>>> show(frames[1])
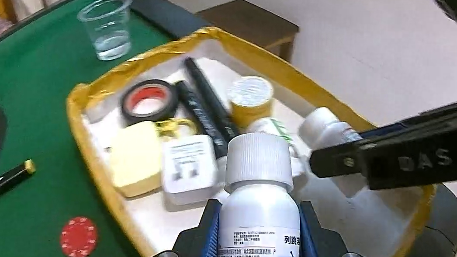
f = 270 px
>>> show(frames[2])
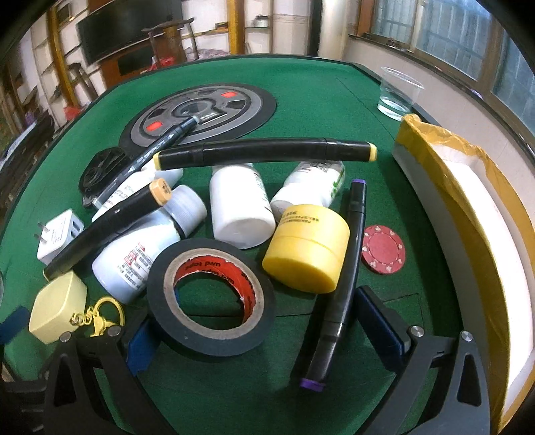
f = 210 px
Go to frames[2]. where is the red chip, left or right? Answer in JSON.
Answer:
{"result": "right"}
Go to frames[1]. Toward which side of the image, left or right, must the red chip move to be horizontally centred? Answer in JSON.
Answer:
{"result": "right"}
